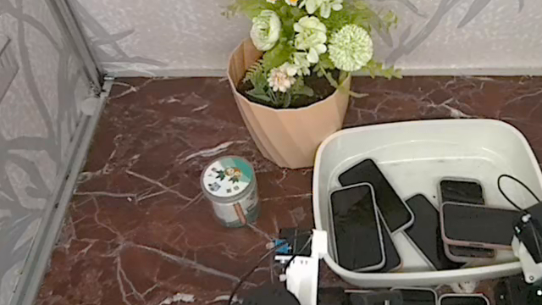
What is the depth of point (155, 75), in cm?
123.7
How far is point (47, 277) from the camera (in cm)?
96.0
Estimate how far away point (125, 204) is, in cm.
104.3
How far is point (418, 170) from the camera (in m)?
1.08
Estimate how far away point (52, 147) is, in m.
1.12
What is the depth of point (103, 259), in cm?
97.8
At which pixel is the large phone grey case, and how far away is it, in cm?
(362, 248), 94.9 cm
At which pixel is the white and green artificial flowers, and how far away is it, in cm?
(311, 38), 85.7 cm
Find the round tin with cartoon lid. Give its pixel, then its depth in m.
(229, 180), 0.972 m
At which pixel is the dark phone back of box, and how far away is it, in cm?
(366, 175), 105.7 cm
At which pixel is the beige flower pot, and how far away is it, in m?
(290, 137), 0.986 m
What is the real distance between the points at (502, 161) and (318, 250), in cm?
50.1
